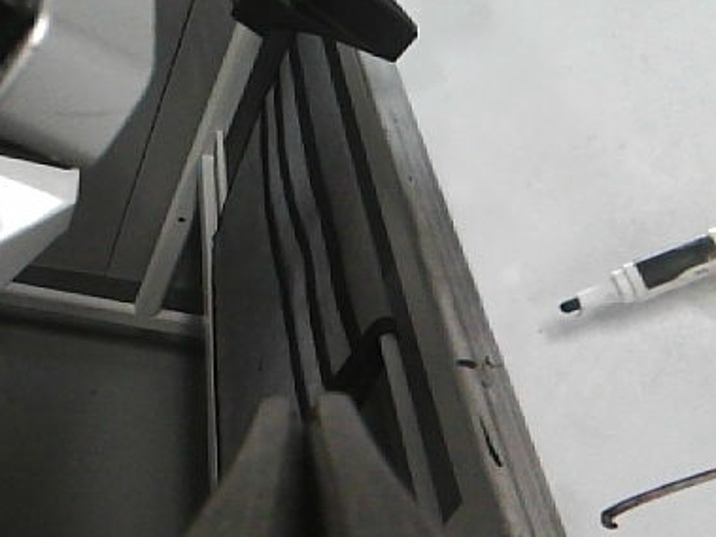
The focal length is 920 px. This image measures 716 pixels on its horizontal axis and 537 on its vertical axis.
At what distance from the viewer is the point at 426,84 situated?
49.3 centimetres

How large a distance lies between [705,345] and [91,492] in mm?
1042

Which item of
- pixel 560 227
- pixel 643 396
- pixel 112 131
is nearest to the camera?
pixel 112 131

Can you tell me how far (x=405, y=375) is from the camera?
1.505ft

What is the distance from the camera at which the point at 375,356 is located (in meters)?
0.503

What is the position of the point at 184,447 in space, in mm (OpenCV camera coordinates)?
(-242, 248, 1292)

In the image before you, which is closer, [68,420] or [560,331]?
[560,331]

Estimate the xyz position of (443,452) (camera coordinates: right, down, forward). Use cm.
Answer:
(3.5, 7.7, 39.7)

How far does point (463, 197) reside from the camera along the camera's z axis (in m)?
0.426

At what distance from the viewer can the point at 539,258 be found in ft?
1.269

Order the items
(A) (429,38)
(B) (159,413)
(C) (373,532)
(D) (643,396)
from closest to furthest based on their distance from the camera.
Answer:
1. (C) (373,532)
2. (D) (643,396)
3. (A) (429,38)
4. (B) (159,413)

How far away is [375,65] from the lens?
0.519 metres

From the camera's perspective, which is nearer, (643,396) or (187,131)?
(643,396)

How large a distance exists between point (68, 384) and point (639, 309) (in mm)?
1128

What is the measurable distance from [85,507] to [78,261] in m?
0.352

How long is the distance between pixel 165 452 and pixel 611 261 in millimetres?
1016

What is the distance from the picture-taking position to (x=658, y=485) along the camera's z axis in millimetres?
307

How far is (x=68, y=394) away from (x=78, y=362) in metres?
0.060

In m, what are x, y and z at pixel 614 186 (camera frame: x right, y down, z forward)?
(0.108, -0.035, 0.395)

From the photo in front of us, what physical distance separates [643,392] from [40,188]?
0.333m

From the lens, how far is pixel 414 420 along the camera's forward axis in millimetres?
443

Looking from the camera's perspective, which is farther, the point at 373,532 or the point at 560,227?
the point at 560,227

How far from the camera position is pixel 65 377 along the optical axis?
134.7 cm
